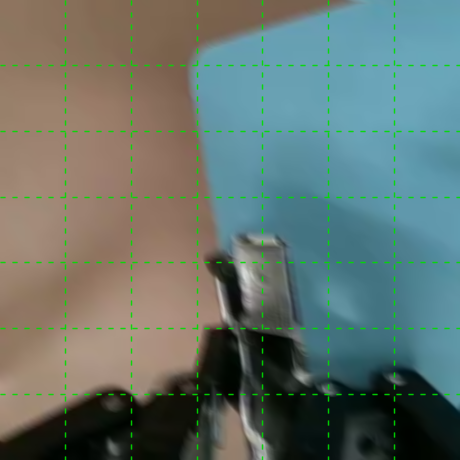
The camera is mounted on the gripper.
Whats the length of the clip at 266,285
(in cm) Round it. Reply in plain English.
3 cm, roughly.
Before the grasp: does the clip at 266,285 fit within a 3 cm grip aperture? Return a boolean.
True
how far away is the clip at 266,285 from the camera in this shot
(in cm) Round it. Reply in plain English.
13 cm, roughly.
